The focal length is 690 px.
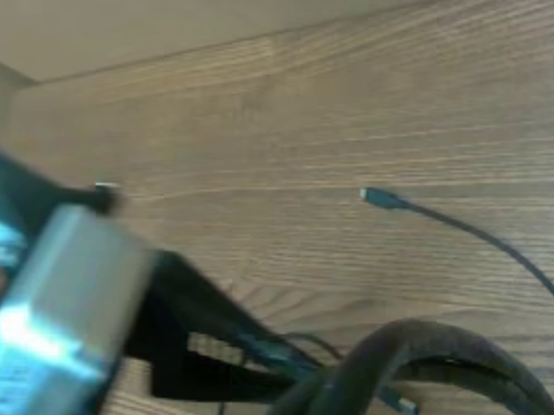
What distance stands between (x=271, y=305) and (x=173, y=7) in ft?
1.03

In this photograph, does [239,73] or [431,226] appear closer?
[431,226]

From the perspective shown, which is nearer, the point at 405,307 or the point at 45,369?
the point at 45,369

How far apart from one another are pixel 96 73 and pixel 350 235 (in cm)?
47.1

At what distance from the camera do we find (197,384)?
25.8cm

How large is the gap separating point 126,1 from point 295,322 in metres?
0.37

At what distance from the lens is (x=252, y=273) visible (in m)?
0.62

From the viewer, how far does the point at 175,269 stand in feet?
0.79

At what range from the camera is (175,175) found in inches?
28.61

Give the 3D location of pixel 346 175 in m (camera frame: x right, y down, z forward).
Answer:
(0.057, -0.027, 0.593)

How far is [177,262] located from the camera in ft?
0.79

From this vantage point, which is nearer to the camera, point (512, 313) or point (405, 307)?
point (512, 313)

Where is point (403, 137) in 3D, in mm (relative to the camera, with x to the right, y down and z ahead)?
(101, -56, 571)

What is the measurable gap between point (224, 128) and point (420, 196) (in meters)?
0.24

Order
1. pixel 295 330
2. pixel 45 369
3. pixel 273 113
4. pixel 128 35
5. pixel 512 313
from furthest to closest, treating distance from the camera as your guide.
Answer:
pixel 128 35 > pixel 273 113 > pixel 295 330 > pixel 512 313 > pixel 45 369

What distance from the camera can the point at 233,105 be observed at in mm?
708

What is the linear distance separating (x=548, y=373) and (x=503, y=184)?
13.6 cm

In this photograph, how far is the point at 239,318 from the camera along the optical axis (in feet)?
0.78

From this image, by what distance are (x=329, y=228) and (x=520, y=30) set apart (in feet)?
0.69

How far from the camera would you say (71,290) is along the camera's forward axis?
6.32 inches

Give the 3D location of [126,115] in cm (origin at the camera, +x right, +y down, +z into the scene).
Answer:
(-17.9, -10.8, 81.5)

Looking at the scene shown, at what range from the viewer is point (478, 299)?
1.606ft

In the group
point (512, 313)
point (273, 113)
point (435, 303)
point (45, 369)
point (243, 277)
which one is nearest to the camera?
point (45, 369)
